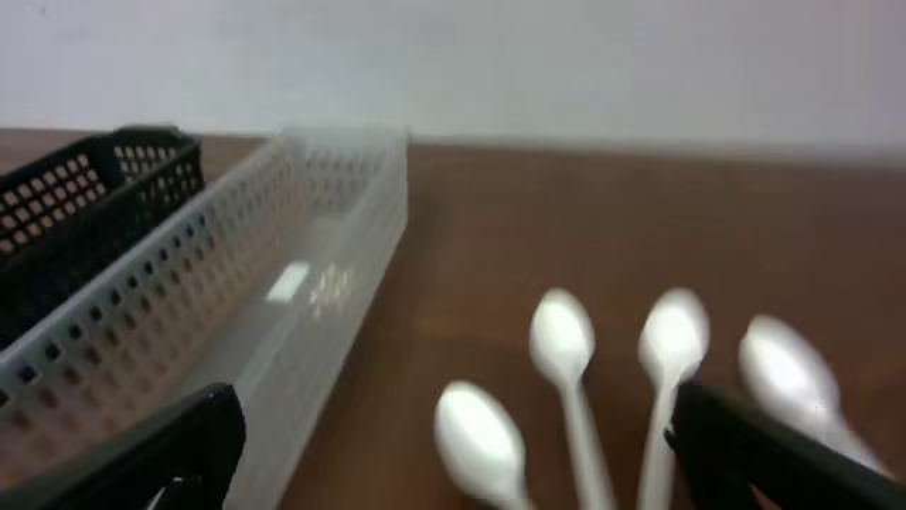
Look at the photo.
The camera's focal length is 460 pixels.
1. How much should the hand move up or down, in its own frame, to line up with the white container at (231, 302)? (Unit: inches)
4.3in down
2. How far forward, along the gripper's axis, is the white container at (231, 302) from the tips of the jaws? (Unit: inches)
around 9.0in
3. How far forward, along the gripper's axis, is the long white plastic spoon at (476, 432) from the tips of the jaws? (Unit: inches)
around 4.6in
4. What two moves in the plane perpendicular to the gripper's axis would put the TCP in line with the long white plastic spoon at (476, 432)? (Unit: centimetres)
1.4cm to the right / 12.3cm down
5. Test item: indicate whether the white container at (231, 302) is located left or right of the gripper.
left
